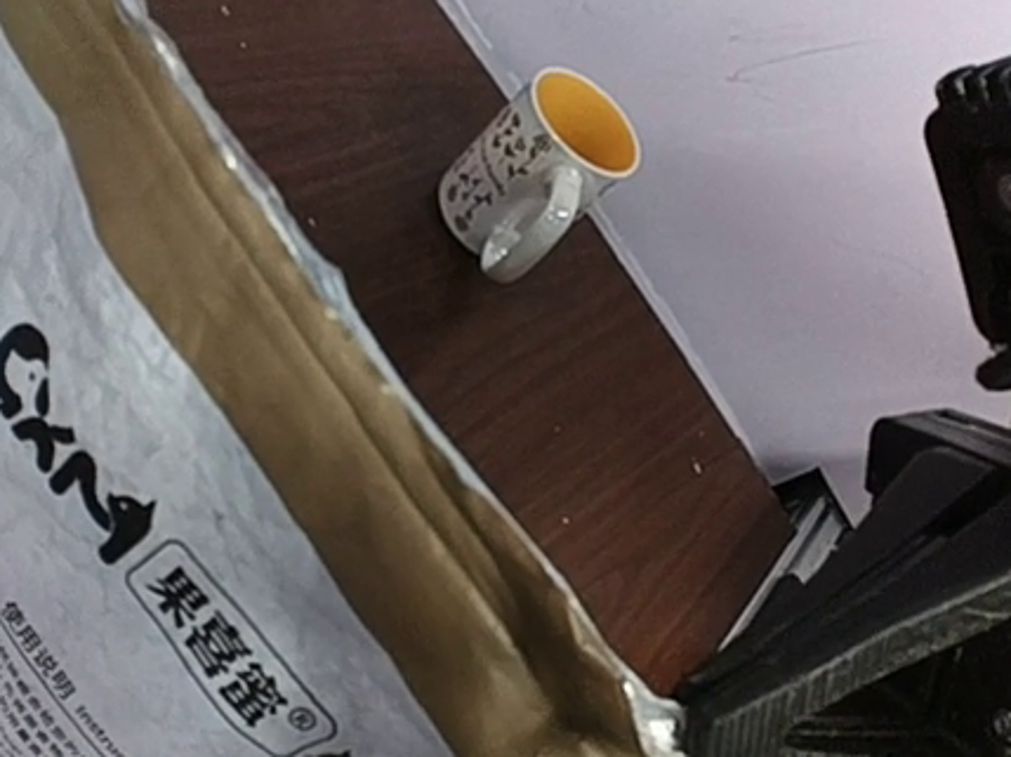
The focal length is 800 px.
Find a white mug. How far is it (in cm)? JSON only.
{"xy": [559, 147], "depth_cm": 45.3}
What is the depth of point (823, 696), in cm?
11.7
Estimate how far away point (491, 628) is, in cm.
10.7
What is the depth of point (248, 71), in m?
0.482
